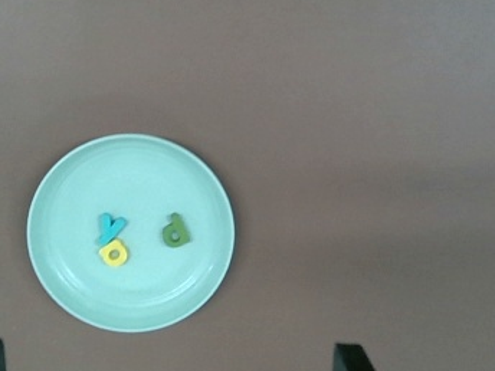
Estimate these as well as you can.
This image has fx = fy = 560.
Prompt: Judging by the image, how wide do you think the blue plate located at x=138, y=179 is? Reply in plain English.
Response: The physical width of the blue plate located at x=138, y=179 comes out to 197mm.

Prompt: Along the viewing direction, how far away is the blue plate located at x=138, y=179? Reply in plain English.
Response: From where the picture was taken, the blue plate located at x=138, y=179 is about 547mm away.

